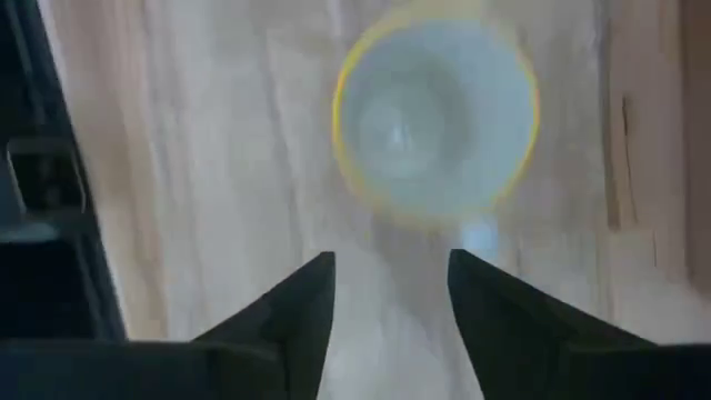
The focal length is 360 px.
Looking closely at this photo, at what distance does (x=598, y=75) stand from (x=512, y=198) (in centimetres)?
10.4

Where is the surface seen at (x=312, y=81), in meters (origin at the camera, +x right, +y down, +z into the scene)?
(-0.030, -0.082, 0.247)

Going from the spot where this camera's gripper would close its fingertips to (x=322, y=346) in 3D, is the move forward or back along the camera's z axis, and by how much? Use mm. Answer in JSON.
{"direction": "back", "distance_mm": 24}

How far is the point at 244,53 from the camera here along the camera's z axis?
0.798 ft

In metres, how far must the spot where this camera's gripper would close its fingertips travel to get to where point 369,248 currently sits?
0.16

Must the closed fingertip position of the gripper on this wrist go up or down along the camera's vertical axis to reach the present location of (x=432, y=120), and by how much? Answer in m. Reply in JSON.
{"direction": "up", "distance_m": 0.075}

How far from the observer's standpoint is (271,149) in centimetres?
25.2

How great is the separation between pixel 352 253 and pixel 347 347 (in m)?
0.07

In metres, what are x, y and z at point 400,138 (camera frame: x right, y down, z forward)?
(0.031, -0.044, 0.254)

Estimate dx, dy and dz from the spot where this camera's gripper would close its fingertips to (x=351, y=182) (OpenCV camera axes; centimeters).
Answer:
(-1.4, -3.2, 14.8)

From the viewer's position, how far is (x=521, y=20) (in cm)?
24.5

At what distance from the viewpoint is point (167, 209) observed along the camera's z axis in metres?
0.26

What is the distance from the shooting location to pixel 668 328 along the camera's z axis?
28.0 cm

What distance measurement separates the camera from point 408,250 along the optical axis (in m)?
0.27

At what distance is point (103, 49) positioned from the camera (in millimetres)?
240

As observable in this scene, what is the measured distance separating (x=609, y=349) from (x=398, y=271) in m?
0.22

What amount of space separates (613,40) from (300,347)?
298 mm

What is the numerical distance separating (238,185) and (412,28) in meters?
0.16

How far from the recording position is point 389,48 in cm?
24.5

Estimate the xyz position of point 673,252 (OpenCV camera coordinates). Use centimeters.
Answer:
(24.1, 3.9, 27.1)

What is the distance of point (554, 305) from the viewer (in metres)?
0.07

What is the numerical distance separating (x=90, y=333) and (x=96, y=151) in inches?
5.32
